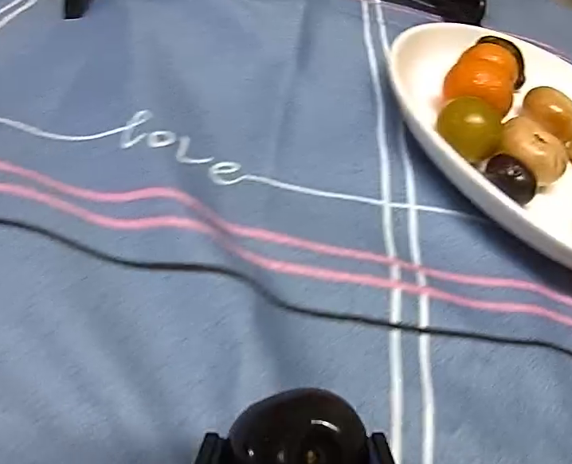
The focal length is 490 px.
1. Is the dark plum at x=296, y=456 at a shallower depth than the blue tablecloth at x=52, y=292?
Yes
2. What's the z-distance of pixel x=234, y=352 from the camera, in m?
Somewhere near 0.178 m.
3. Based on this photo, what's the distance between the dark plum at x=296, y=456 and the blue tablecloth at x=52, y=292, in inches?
Straight line: 5.1 in.
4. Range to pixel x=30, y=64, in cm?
Roughly 28.4 cm.
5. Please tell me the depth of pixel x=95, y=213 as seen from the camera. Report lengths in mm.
209 mm, roughly.
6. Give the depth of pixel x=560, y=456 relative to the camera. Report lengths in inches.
6.8 in from the camera.
